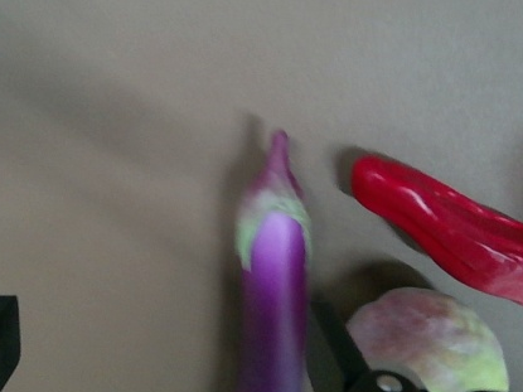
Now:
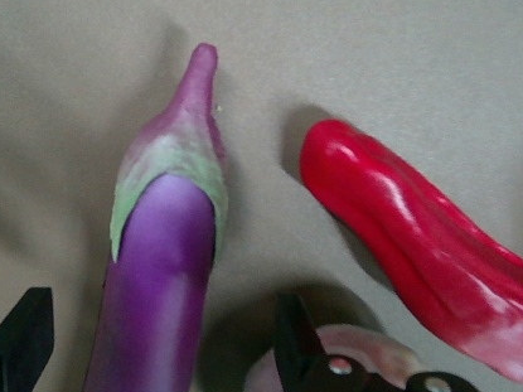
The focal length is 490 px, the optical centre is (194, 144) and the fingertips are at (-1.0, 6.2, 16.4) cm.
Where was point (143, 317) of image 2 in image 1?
[271, 302]
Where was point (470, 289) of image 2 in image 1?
[478, 251]
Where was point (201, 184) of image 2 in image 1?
[292, 215]
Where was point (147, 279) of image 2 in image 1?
[270, 278]
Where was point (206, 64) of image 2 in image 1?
[281, 142]
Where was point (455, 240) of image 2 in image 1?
[464, 220]
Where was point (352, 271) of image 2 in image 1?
[399, 248]
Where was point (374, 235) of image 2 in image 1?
[409, 225]
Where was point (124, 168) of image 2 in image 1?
[240, 211]
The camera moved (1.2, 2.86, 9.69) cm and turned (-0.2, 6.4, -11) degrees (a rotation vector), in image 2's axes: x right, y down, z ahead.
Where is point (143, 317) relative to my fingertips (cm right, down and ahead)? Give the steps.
Same point in image 1: (271, 302)
Lens distortion: small
With the camera's turn undone = (271, 302) rotated by (0.2, -6.4, 11) degrees = (185, 305)
Shift in x = 185 - 143 = 42 px
Pixels from centre = 185 - 194 = -9 px
Depth = (focal length · move right - pixels from centre · move ahead) / shift = (490 · 1.2 - (-9) · 9.69) / 42 = (588 - (-87.21)) / 42 = 675.21 / 42 = 16.1 cm
Right of the camera = (x - centre x) · depth / focal length = (143 - 194) · 16.1 / 490 = -1.7 cm
Down from the camera = (y - centre y) · depth / focal length = (317 - 144) · 16.1 / 490 = 5.7 cm
From the fingertips = (right, down, depth) - fingertips = (-1.7, 5.7, 16.1) - (-1.0, 6.2, 16.4) = (-0.7, -0.5, -0.3) cm
Between the fingers? yes
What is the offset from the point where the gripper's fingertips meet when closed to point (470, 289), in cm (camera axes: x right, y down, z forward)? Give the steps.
Same point in image 1: (478, 251)
Lens distortion: small
With the camera's turn undone = (478, 251) rotated by (0.2, -6.4, 11) degrees = (386, 288)
Shift in x = 386 - 470 = -84 px
Pixels from centre = 386 - 194 = 192 px
Depth = (focal length · move right - pixels from centre · move ahead) / shift = (490 · 1.2 - 192 · 9.69) / (-84) = (588 - 1860.48) / (-84) = -1272.48 / (-84) = 15.1 cm
Right of the camera = (x - centre x) · depth / focal length = (470 - 194) · 15.1 / 490 = 8.5 cm
Down from the camera = (y - centre y) · depth / focal length = (289 - 144) · 15.1 / 490 = 4.5 cm
From the fingertips = (right, down, depth) - fingertips = (8.5, 4.5, 15.1) - (-1.0, 6.2, 16.4) = (9.5, -1.7, -1.3) cm
Between the fingers? no
